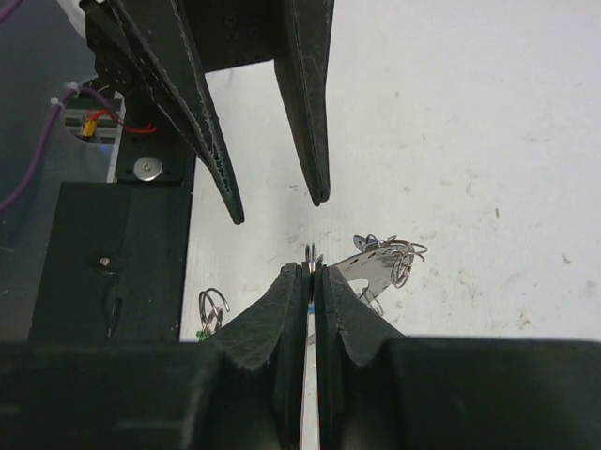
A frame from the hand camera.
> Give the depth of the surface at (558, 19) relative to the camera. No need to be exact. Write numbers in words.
fifty-nine centimetres
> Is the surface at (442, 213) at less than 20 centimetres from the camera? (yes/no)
no
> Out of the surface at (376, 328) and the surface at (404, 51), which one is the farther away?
the surface at (404, 51)
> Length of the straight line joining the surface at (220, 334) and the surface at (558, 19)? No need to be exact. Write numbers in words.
seventy-three centimetres
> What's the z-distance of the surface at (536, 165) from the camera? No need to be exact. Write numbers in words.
forty-nine centimetres
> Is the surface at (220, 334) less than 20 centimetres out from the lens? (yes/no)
yes
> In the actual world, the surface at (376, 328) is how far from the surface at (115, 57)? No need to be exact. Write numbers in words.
thirty-six centimetres
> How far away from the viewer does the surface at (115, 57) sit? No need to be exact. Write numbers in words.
thirty-five centimetres
